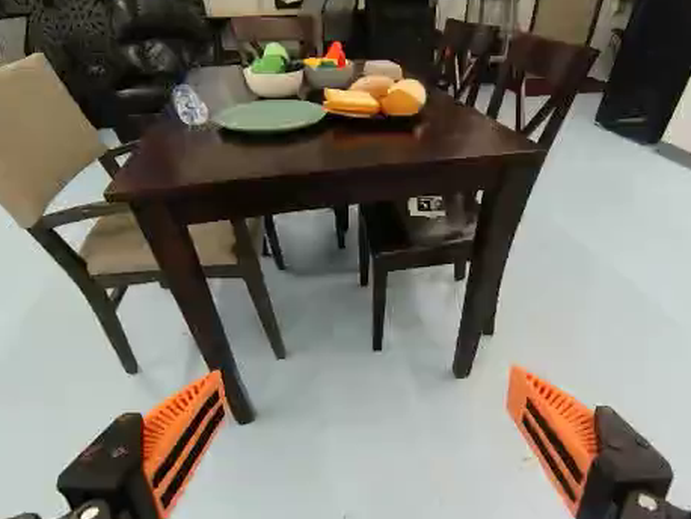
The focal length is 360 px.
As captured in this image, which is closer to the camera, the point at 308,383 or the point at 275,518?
the point at 275,518

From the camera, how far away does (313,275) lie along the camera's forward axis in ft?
5.12

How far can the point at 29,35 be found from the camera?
118.28 inches

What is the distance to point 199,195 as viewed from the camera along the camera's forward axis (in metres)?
0.62

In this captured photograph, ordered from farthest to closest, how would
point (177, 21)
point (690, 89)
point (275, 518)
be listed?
point (177, 21) > point (690, 89) > point (275, 518)

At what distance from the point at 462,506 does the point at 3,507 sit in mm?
1096

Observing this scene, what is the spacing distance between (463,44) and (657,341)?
1.29 metres

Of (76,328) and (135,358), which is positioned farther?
(76,328)

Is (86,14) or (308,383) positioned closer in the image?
(308,383)

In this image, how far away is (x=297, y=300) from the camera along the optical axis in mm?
1430

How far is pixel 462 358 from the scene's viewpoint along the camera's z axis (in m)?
1.05

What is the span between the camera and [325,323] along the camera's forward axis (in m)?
1.32

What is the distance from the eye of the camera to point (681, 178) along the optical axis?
2354mm

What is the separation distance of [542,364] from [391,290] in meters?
0.62

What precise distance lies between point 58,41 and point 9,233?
2.19 metres

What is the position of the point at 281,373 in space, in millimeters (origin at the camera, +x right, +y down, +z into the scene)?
(-205, 365, 1131)

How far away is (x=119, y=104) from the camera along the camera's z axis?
9.373 feet

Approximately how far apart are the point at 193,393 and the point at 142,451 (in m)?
0.04

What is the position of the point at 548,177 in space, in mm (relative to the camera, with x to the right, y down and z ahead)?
(1363, -550, 2407)

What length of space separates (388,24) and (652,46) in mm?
2098

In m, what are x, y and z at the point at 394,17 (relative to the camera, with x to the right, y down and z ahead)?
(0.434, -2.088, 3.369)

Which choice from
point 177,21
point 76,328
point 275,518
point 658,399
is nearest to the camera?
point 275,518

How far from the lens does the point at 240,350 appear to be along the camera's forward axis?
1219 mm
